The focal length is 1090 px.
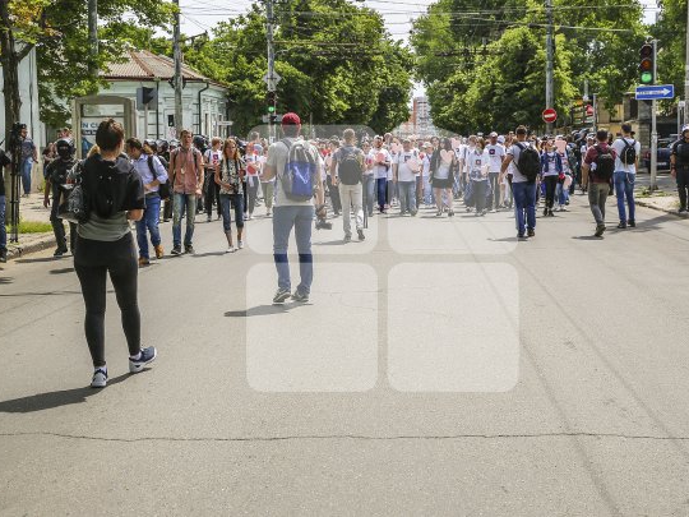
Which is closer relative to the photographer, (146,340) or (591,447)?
(591,447)

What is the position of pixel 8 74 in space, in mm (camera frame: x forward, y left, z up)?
(18822, 5722, 3130)

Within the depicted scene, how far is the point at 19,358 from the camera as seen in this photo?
320 inches

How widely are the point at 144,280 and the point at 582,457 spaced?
332 inches

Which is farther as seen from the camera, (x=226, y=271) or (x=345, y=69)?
(x=345, y=69)

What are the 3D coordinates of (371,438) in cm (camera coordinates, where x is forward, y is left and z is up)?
(561, -14, -92)

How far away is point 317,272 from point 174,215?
3.96m

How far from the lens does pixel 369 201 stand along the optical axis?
73.2 ft

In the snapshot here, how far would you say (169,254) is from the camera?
16.0 metres

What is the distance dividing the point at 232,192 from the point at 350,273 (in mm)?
3831

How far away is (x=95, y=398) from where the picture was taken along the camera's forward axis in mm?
6714

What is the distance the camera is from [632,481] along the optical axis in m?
4.82

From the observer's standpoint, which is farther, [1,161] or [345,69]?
[345,69]

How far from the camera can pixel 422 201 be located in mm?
29709

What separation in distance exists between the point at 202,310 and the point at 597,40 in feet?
218

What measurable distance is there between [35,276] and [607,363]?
8443 mm

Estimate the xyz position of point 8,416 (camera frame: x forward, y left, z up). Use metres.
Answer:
(6.28, 1.91, -0.90)

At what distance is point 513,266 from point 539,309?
359 cm

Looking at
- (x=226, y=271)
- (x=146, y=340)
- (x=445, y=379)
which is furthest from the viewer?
(x=226, y=271)

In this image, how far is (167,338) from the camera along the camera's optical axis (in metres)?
8.69

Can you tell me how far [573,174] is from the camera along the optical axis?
31.6 m

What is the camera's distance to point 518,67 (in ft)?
188

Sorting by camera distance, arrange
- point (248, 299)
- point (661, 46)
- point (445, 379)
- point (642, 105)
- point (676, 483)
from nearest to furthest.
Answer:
point (676, 483) < point (445, 379) < point (248, 299) < point (661, 46) < point (642, 105)
